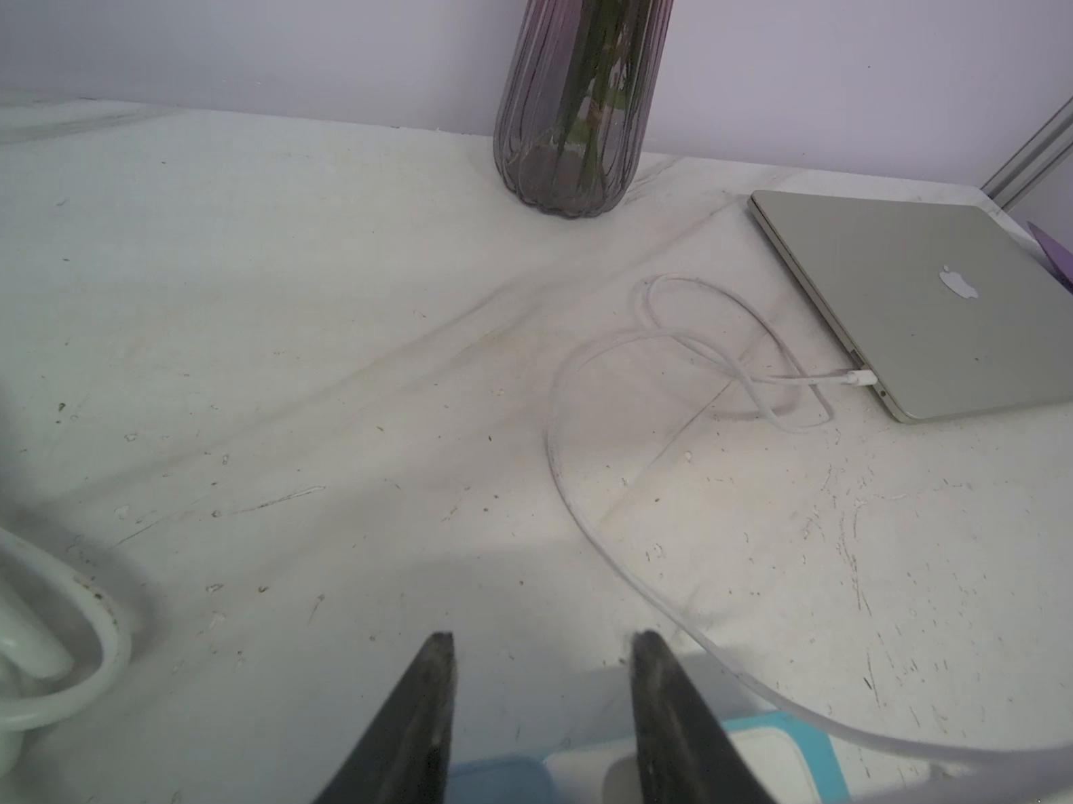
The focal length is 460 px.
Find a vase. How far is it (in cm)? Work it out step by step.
Position in the image: (579, 89)
Edges: (506, 84), (648, 114)
Size in the image = sqrt((648 - 506)^2 + (114 - 84)^2) = 145 px
Real size: about 9.5 cm
Depth = focal length * real size / size in the image = 460 * 9.5 / 145 = 30.1 cm
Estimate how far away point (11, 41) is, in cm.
27.7
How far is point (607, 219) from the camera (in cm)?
31.6
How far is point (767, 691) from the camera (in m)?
0.18
